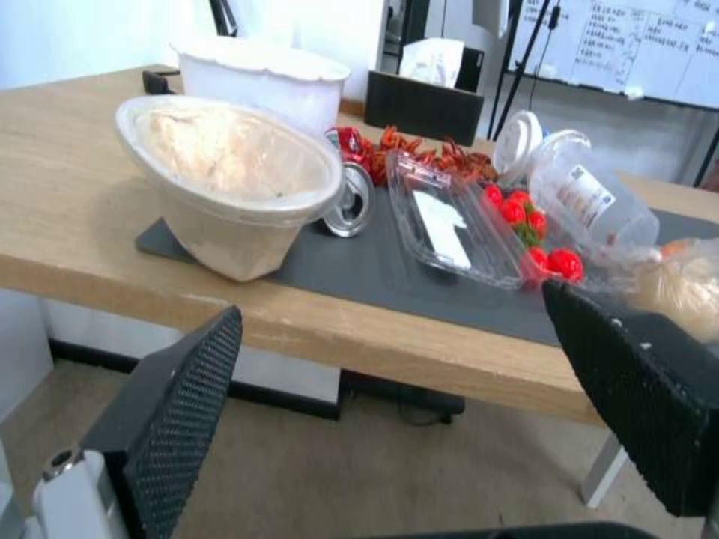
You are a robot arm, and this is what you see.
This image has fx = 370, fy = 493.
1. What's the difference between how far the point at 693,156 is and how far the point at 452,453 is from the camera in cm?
156.7
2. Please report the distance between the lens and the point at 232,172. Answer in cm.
32.3
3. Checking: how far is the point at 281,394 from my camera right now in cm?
109.0
